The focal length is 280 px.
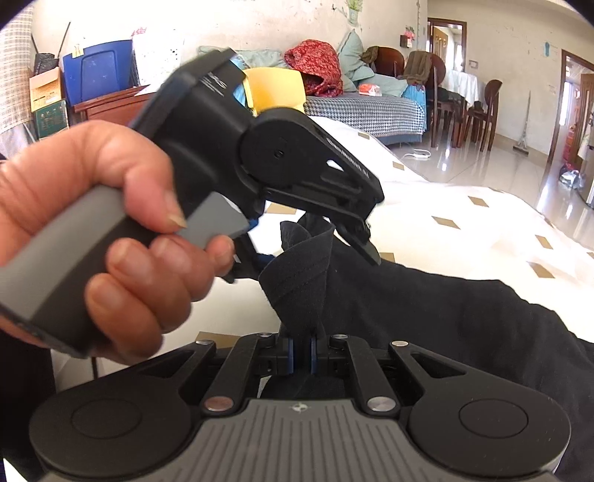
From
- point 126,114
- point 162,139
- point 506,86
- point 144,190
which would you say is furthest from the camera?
point 506,86

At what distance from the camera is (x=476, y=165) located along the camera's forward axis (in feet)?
6.01

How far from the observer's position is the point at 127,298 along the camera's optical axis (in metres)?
0.08

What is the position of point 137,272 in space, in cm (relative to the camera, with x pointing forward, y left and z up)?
(8.2, 5.5, -0.5)

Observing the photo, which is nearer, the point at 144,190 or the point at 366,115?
the point at 144,190

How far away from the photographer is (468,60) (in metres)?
3.02

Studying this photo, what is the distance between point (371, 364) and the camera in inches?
2.94

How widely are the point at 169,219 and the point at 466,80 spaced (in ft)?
9.29

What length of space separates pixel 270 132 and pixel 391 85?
2.20 metres

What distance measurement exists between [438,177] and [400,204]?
4.221ft

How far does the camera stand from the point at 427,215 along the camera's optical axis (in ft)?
1.18

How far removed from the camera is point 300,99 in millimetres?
993

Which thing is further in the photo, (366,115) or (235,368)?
(366,115)

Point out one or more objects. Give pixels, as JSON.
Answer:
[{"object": "black cotton garment", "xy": [427, 315]}]

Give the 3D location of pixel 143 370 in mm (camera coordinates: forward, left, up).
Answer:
(65, 44, -32)

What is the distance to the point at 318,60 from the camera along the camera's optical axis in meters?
1.30

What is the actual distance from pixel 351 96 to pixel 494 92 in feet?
6.27

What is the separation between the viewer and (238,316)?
210mm
